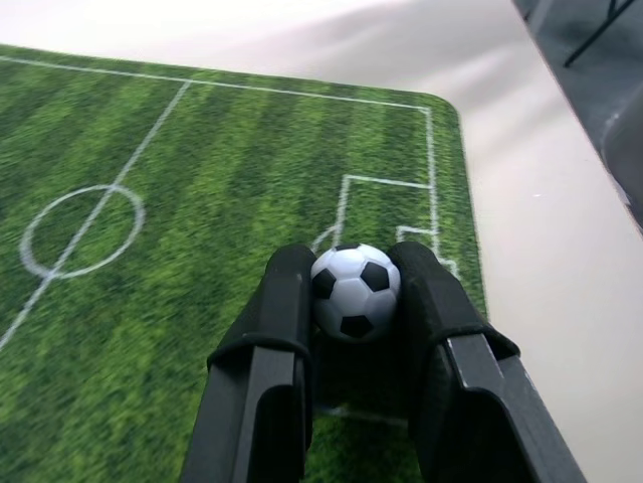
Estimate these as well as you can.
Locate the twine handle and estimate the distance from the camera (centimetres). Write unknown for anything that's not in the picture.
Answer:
unknown
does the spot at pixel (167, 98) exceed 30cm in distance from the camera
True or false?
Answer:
false
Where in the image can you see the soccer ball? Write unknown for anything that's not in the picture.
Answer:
(353, 289)
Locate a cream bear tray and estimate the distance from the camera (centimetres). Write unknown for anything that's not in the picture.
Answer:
unknown
